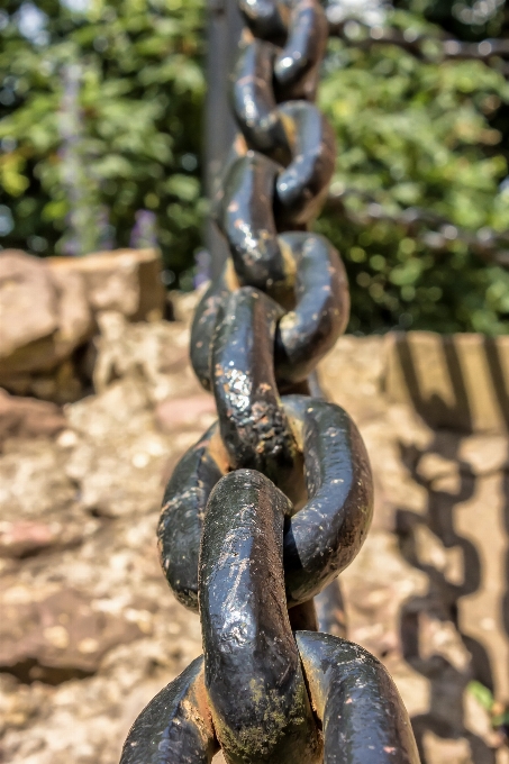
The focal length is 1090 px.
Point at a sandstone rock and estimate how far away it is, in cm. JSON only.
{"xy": [118, 281], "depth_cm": 161.5}
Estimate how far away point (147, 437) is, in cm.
141.1
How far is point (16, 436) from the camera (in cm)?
140.0
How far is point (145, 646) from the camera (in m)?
1.141
